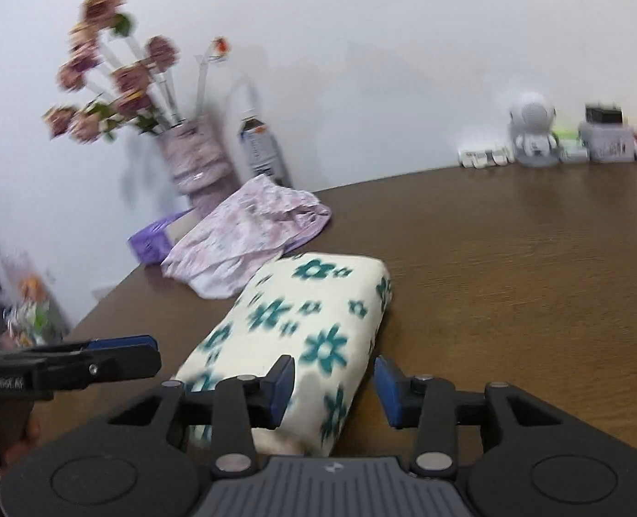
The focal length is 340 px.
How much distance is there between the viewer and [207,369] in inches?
7.68

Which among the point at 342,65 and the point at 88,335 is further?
the point at 342,65

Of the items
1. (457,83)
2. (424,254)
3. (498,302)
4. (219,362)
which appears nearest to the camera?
(219,362)

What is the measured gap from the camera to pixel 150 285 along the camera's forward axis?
0.568m

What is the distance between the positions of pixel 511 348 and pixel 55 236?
1599 mm

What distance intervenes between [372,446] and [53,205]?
1.450 metres

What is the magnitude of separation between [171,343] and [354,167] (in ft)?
1.631

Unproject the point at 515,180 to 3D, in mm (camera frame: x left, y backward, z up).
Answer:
(-306, -466, 127)

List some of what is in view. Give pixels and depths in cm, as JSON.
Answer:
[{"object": "brown table", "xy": [520, 268], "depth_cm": 28.5}, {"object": "purple box", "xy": [152, 241], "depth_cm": 62.1}, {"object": "crumpled pink floral garment", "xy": [249, 236], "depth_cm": 46.3}, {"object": "white figurine", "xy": [533, 130], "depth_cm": 48.8}]

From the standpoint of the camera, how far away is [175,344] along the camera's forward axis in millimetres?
363

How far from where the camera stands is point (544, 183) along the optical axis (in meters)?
0.432

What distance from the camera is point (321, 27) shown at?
0.561 m

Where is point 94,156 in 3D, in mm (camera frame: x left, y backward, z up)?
(710, -888, 333)

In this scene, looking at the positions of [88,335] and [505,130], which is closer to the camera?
[88,335]

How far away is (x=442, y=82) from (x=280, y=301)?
536 mm

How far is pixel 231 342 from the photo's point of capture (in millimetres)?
215

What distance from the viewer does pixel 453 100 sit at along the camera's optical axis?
0.563 meters

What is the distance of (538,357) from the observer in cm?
19.4
